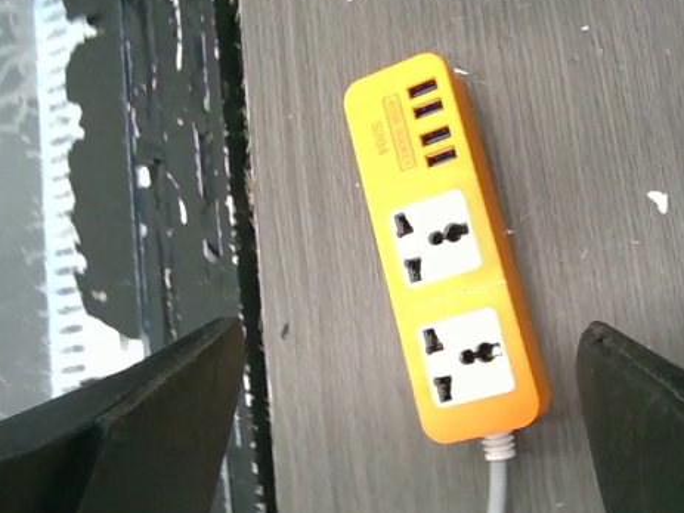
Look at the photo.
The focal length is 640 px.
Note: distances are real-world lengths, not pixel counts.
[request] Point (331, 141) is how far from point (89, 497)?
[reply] 9.8 in
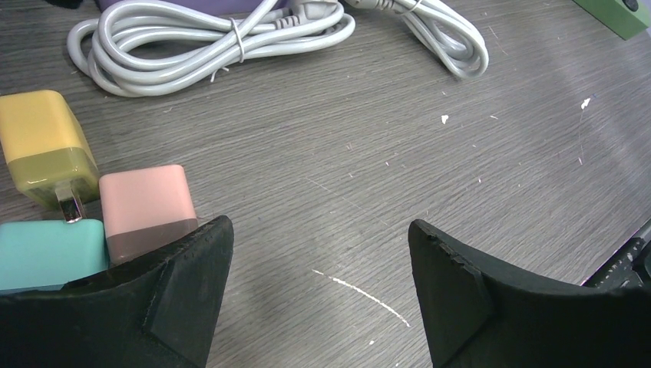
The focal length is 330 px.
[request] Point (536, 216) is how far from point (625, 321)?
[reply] 11.9 in
